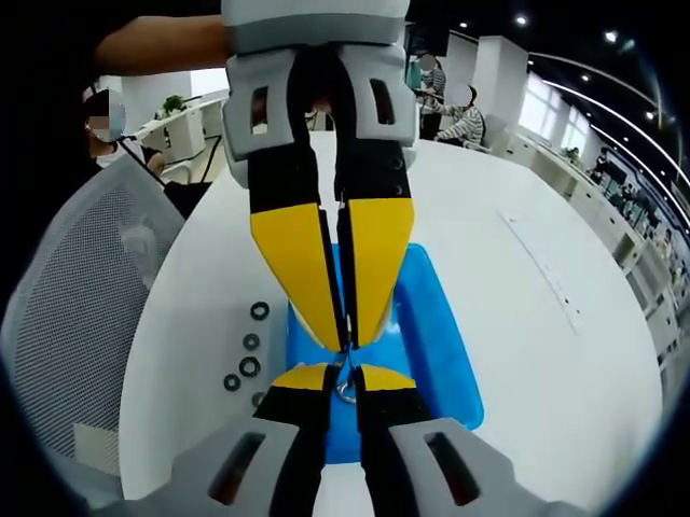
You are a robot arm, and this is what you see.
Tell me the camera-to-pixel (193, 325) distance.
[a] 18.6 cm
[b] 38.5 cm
a
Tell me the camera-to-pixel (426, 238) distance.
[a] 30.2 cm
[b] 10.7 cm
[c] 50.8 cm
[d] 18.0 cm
a
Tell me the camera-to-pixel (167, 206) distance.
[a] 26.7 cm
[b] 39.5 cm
a
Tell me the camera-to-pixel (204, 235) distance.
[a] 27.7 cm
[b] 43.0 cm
a
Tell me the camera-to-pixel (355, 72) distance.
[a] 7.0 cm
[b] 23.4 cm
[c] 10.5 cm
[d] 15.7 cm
a
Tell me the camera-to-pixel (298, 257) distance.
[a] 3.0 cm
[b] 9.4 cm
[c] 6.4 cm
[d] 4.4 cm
c
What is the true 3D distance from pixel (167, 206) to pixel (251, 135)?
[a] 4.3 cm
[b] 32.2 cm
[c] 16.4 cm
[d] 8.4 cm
b
